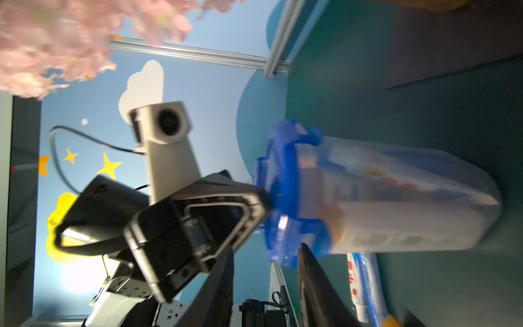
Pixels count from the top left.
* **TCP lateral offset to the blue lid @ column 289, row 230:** 15 millimetres right.
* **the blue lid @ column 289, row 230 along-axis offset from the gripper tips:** 10 millimetres.
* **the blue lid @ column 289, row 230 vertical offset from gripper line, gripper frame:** 7 millimetres up.
